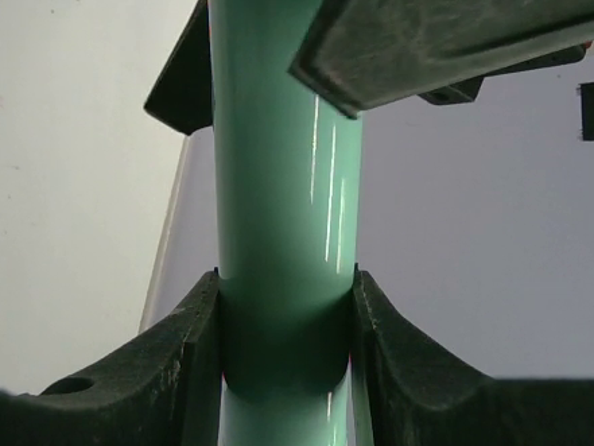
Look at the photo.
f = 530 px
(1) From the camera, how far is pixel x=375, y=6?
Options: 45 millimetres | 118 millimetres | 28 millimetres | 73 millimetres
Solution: 73 millimetres
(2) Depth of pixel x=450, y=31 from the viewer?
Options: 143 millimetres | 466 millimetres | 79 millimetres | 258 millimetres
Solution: 79 millimetres
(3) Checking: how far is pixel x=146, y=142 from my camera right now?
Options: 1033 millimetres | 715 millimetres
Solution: 715 millimetres
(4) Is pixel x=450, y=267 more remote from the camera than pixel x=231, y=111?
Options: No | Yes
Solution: Yes
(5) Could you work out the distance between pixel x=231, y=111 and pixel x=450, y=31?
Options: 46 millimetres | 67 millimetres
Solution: 46 millimetres
